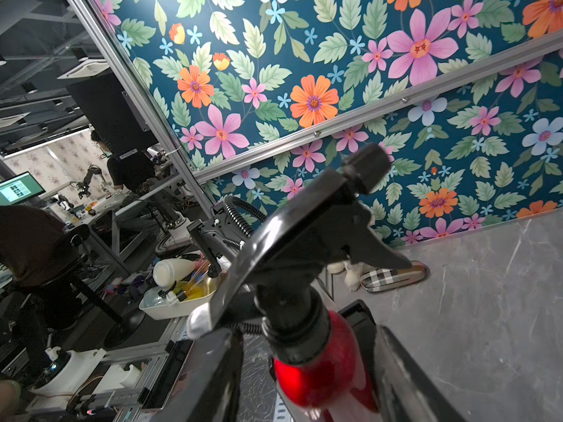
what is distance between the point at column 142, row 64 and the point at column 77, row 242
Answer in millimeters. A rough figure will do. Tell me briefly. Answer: Around 1886 mm.
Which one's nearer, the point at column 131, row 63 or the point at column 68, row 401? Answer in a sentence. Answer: I'd say the point at column 131, row 63.
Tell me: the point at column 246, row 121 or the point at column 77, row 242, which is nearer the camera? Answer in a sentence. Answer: The point at column 246, row 121 is the nearer one.
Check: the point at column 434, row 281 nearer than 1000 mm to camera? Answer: Yes.
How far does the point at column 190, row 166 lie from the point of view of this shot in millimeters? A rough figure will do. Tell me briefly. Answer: About 681 mm from the camera.
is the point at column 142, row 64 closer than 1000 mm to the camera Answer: Yes.
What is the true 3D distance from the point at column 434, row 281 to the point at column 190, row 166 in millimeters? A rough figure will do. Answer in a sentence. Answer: The distance is about 697 mm.
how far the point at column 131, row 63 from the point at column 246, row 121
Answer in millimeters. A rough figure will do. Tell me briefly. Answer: Looks like 292 mm.
